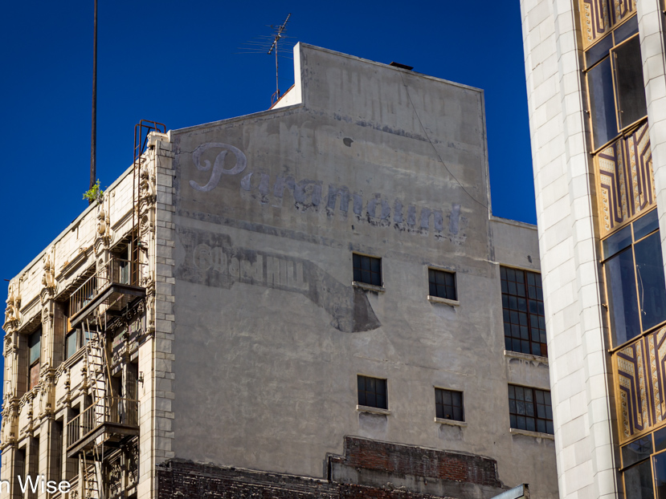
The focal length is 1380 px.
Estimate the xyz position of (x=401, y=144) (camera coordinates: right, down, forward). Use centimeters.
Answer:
(273, -423, 5535)

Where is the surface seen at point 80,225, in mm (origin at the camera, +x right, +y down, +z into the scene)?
(-10114, -983, 55321)

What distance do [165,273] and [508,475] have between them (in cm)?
1515

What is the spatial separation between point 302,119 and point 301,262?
5.90m

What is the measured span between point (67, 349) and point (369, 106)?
50.6 feet

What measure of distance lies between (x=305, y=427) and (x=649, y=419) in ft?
67.0

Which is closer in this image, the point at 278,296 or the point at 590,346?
the point at 590,346

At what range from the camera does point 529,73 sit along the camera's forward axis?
37.5 meters

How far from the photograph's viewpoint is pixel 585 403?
32197 mm

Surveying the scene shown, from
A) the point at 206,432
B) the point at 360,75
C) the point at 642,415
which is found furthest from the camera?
the point at 360,75

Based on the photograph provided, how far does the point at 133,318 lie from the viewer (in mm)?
48982

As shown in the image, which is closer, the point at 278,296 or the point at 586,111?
the point at 586,111

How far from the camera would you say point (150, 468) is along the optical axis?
4553cm

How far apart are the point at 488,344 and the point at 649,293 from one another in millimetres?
23236

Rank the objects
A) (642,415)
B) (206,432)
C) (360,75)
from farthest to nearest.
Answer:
1. (360,75)
2. (206,432)
3. (642,415)

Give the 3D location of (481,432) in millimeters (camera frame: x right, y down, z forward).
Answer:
(5613, 6903, 52289)

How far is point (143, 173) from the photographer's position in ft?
164

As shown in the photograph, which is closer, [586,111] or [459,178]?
[586,111]

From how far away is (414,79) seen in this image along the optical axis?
56.8 m

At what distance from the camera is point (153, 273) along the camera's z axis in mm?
48117

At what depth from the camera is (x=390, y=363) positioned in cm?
5162

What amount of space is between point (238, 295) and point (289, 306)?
82.0 inches

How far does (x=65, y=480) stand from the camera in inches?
2043
